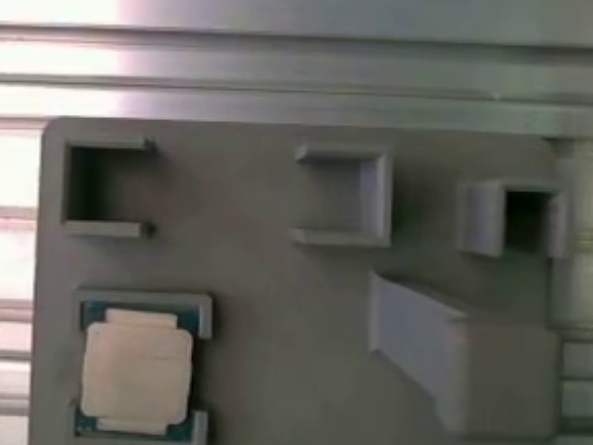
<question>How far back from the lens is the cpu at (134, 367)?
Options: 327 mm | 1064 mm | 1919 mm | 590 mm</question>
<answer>327 mm</answer>
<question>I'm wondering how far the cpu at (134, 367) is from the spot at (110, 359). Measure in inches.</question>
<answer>0.4 in.</answer>
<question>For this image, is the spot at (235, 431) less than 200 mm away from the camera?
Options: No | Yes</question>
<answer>No</answer>
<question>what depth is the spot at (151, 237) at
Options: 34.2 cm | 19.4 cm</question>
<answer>34.2 cm</answer>
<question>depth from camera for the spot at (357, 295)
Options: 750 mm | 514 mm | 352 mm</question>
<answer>352 mm</answer>
